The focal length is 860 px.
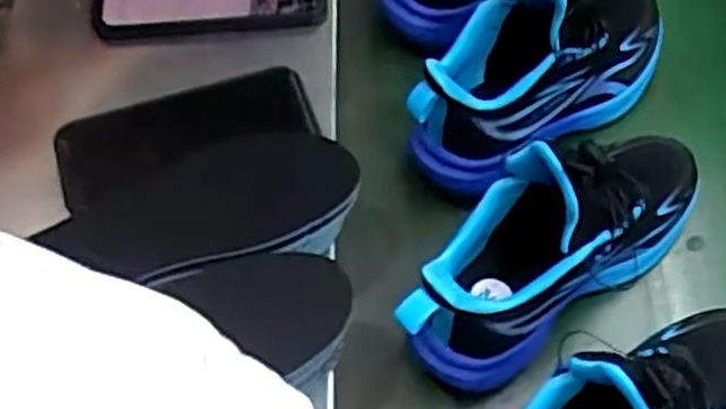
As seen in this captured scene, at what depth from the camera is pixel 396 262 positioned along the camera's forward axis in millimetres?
583

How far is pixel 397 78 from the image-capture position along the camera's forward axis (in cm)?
65.3

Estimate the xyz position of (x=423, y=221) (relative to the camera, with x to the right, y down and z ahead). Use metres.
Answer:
(0.043, 0.012, 0.598)

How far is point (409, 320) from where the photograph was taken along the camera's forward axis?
17.73 inches

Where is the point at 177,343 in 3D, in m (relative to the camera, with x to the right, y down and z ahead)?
(-0.052, 0.040, 0.265)

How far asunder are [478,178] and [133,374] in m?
0.358

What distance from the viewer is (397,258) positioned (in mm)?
584

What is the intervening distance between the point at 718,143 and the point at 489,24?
19.8 cm

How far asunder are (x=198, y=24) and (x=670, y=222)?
0.365 meters

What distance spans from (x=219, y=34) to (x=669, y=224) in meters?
0.352

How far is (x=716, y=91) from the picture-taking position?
2.112 feet

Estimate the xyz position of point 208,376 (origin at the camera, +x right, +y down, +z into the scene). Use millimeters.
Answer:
(-44, 50, 266)

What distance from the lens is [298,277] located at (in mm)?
502

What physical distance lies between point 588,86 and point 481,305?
0.208 meters

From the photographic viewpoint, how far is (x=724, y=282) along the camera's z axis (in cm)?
54.8

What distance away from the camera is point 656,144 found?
1.827ft

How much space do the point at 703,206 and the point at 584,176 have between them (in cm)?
18.7

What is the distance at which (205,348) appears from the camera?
269 mm
